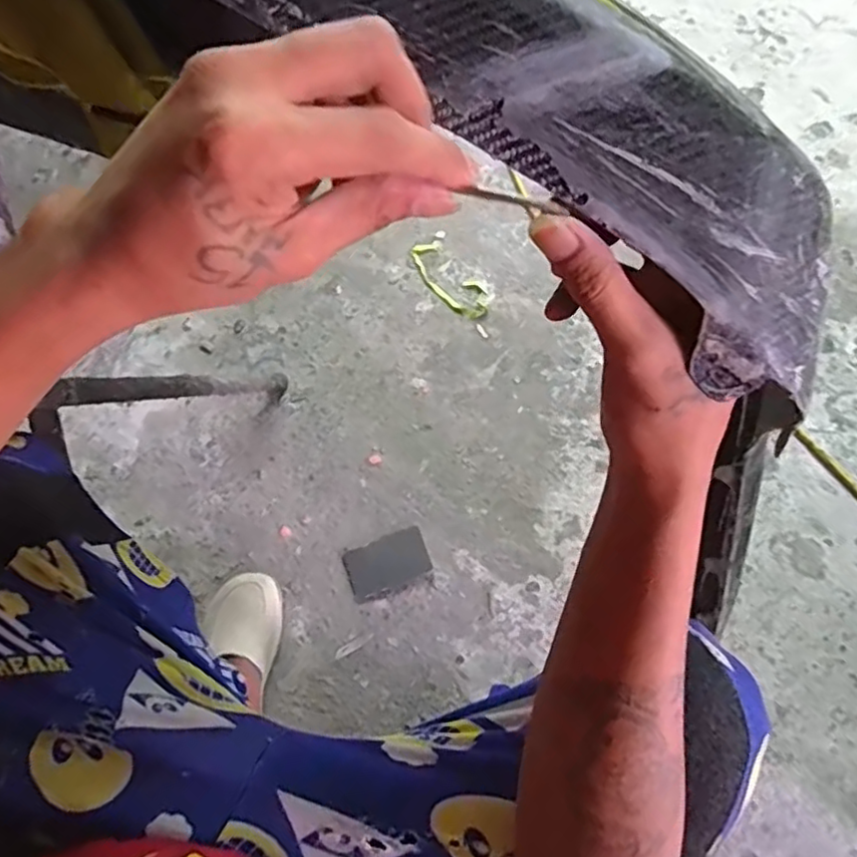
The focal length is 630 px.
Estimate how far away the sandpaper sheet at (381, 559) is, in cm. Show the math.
Edges: (348, 580), (427, 550)
Physical size ≈ 11.8 cm
Size in pixels = sqrt((427 - 348)^2 + (580 - 550)^2) = 85 px
Depth = focal length * physical size / size in pixels = 630 * 11.8 / 85 = 87.5 cm
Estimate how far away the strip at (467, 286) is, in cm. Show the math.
Edges: (413, 246), (486, 315)
Physical size ≈ 17.0 cm
Size in pixels = sqrt((486 - 413)^2 + (315 - 246)^2) = 100 px
Depth = focal length * physical size / size in pixels = 630 * 17.0 / 100 = 107.1 cm
